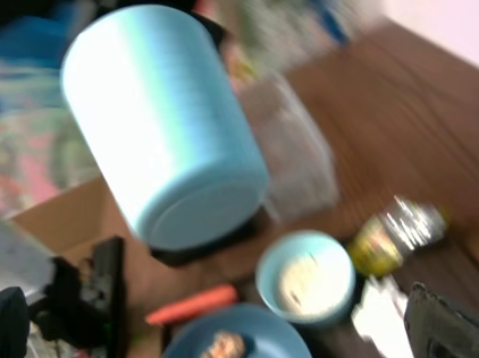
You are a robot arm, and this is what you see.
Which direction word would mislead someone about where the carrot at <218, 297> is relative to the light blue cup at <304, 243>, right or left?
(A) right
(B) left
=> A
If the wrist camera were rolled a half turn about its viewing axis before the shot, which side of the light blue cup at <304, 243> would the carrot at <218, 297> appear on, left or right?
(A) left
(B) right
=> B
